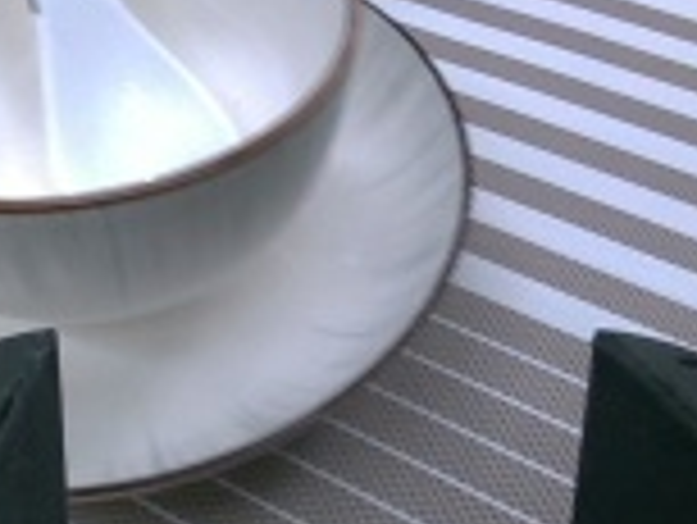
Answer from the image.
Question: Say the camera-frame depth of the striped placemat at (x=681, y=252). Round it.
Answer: 26 cm

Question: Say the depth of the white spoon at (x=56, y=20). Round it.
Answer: 22 cm

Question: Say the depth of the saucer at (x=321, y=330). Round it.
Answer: 23 cm

